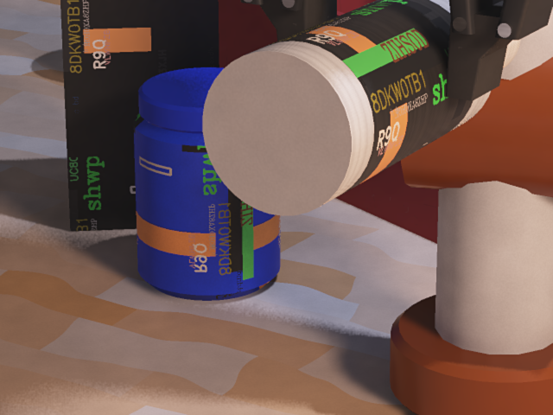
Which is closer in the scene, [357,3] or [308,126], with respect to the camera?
[308,126]

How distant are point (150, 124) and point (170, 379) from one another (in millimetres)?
151

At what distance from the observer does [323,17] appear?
67.1 centimetres

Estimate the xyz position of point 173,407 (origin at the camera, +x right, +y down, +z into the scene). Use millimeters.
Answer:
(-52, 100, 1017)

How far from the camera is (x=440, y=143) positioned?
95.0 cm

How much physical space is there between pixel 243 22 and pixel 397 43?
2.296ft

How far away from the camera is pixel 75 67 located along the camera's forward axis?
47.06 inches

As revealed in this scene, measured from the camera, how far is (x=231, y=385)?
1.040m

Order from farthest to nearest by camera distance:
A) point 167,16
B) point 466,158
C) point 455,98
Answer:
point 167,16
point 466,158
point 455,98

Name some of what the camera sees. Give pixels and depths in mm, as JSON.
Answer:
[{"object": "jar", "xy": [193, 201], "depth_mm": 1110}]

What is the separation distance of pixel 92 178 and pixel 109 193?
0.014 m

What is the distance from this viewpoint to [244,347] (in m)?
1.082

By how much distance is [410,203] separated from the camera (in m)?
1.225

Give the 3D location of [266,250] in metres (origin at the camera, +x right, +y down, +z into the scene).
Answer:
(-0.006, 0.024, 1.138)

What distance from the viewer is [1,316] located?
112.0cm

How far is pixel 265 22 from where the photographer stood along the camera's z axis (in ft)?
4.269

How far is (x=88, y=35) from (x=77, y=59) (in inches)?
0.64

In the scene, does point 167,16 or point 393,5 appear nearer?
point 393,5
